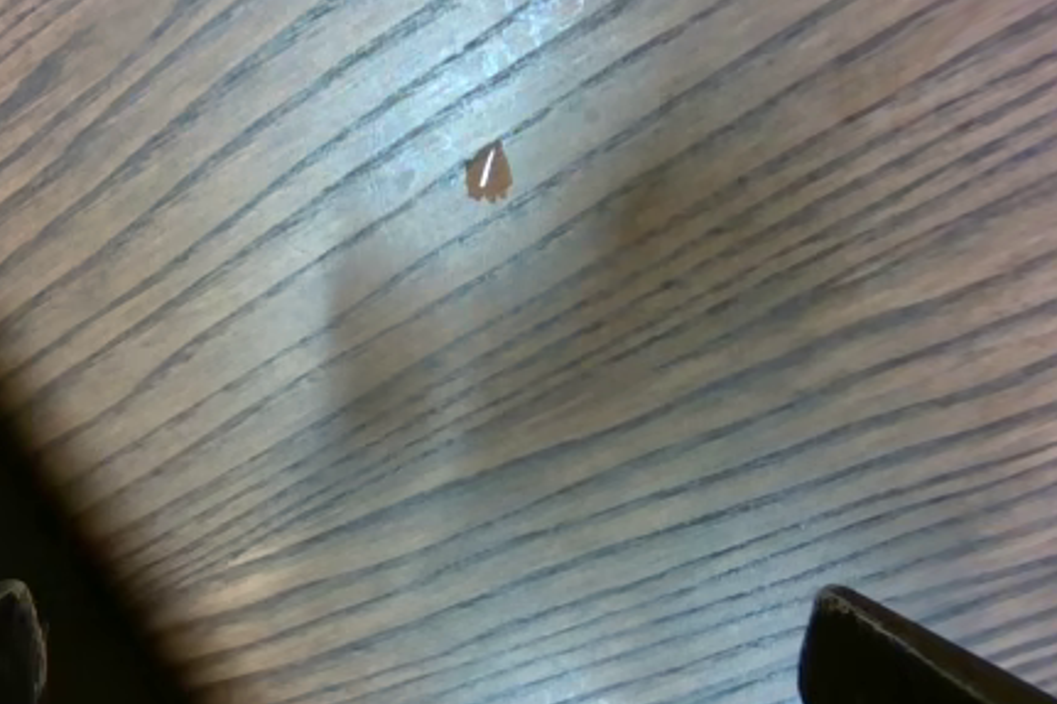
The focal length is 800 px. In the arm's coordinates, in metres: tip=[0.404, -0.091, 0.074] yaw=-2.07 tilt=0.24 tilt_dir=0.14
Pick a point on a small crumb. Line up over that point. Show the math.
Small crumb: at (486, 168)
Spot straight below the gripper: (471, 415)
Error right in the image: about 0.003 m
Error up in the image: about 0.052 m
Image right, in the arm's axes = (cos(yaw), sin(yaw)) = (cos(-2.07), sin(-2.07)) = (-0.479, -0.878)
Image up, in the arm's axes = (-sin(yaw), cos(yaw)) = (0.878, -0.479)
Move = error right * image right + error up * image up = 0.003 * (-0.479, -0.878) + 0.052 * (0.878, -0.479) = (0.044, -0.028) m
Target = tip + move = (0.404, -0.091) + (0.044, -0.028) = (0.448, -0.119) m
Distance to move = sqrt(0.044^2 + (-0.028)^2) = 0.052 m
Lined up to begin with (within 0.02 m)? 0.052 >= 0.02, so no
